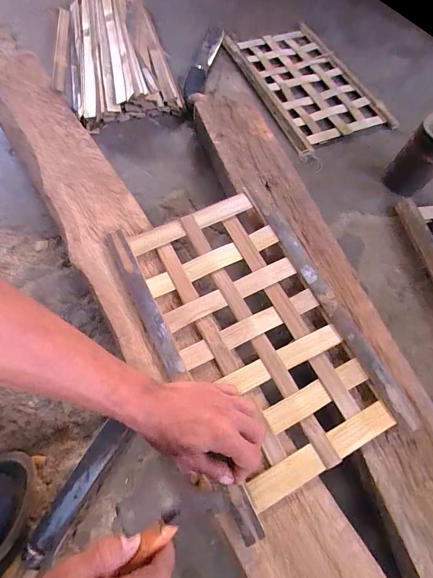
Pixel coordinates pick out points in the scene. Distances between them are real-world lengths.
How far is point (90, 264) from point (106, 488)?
27.3cm

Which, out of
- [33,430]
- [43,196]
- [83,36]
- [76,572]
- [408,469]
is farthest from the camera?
[83,36]

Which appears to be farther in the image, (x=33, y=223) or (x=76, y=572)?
(x=33, y=223)

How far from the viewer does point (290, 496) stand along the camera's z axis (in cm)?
32.1

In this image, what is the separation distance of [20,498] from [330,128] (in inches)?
29.08

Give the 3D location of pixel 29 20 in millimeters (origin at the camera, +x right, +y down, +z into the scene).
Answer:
(-528, -759, 873)

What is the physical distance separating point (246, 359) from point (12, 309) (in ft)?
0.82

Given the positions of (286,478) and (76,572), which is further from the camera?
(286,478)

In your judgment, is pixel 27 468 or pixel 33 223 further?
pixel 33 223

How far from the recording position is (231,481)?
12.15 inches

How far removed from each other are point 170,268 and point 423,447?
0.37 m

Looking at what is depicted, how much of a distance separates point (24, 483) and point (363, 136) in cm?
76.6

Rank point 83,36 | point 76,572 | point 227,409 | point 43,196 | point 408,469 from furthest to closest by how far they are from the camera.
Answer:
point 83,36, point 43,196, point 408,469, point 227,409, point 76,572

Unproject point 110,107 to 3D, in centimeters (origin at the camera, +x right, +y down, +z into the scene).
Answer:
(-18.9, -32.4, 55.1)

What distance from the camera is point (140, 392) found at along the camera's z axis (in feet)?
0.93

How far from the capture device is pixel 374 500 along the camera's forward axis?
32.4cm

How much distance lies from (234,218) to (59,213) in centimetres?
26.0

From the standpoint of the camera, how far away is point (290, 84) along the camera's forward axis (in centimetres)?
63.6

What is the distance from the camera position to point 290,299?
0.41m

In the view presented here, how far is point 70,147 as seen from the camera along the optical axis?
50.1cm

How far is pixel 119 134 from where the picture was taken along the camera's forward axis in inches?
22.57

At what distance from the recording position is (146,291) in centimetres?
40.0

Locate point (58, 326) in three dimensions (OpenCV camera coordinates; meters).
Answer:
(-0.129, 0.030, 0.253)
